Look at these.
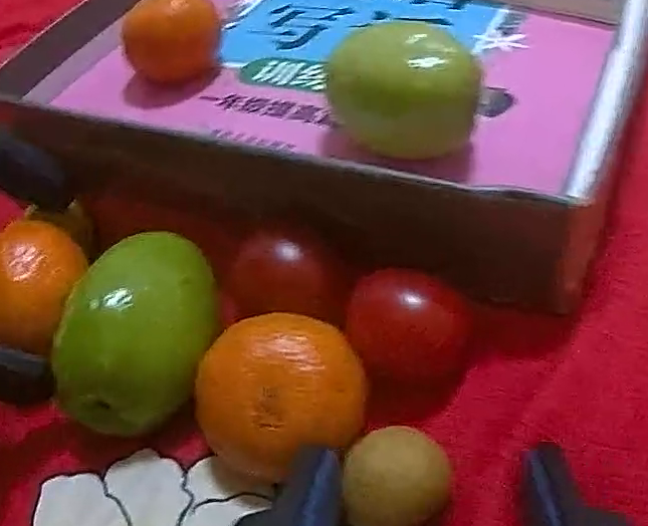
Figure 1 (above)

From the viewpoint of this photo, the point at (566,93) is 19.5 cm away.
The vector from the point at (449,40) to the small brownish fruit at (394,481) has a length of 11.7 cm.
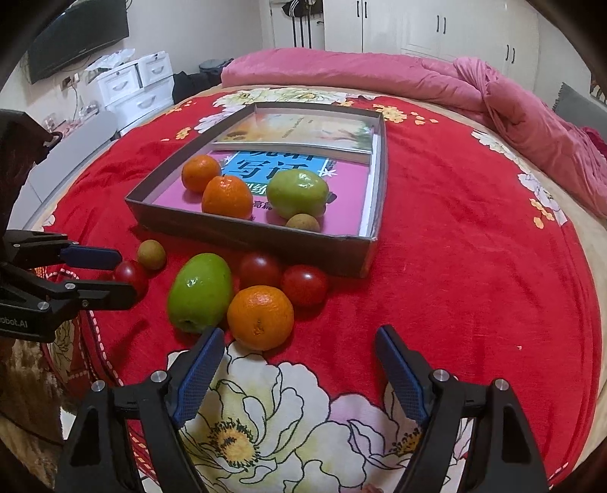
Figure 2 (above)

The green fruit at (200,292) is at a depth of 12.4 cm.
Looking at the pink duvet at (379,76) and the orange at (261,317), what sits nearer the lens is the orange.
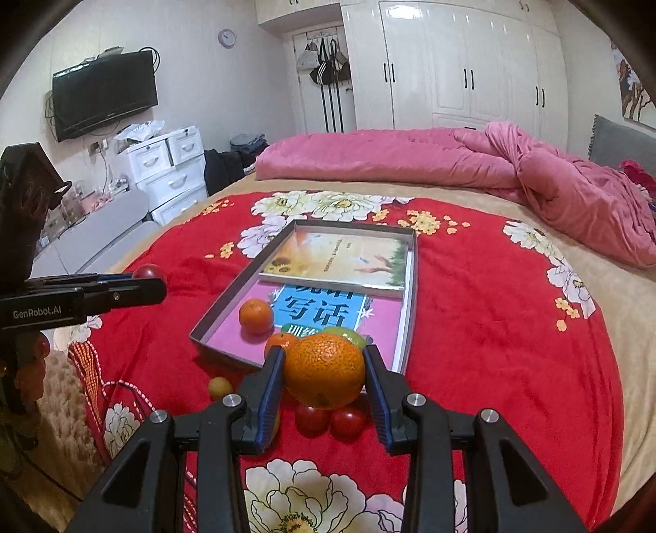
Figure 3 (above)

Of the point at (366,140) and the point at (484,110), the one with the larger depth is the point at (484,110).
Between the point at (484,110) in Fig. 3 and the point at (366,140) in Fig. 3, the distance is 205.4 cm.
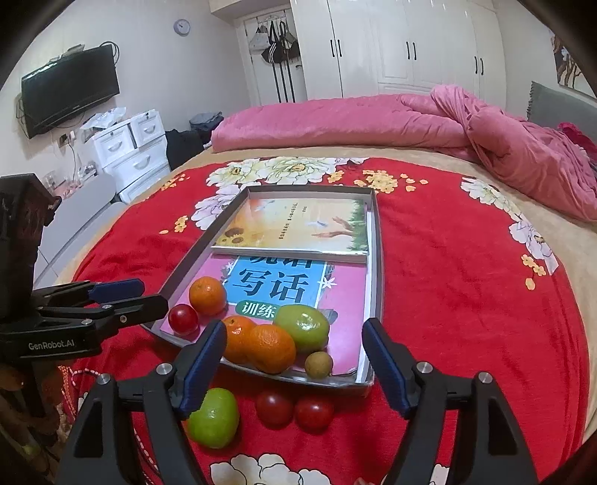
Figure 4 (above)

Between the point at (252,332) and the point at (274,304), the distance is 7.3 cm.
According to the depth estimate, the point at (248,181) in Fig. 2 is 22.0 cm from the camera.
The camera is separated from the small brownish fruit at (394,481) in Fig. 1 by 11.1 cm.
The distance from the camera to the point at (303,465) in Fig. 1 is 11.2 cm.
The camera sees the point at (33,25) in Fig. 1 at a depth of 34.5 cm.
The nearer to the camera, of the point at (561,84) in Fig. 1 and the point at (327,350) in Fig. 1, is the point at (327,350) in Fig. 1.
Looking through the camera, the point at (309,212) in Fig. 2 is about 16.1 cm away.
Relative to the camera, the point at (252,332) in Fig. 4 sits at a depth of 16.1 cm.
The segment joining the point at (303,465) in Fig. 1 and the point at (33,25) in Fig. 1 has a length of 35.4 cm.
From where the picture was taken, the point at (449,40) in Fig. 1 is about 16.2 cm away.
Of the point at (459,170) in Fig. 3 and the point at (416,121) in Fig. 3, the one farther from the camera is the point at (416,121) in Fig. 3.
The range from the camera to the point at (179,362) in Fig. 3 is 25.6 cm.
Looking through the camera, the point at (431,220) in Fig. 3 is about 45.0 cm away.
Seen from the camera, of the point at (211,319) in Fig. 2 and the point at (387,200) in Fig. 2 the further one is the point at (387,200) in Fig. 2.
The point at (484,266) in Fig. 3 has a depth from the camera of 32.8 cm.
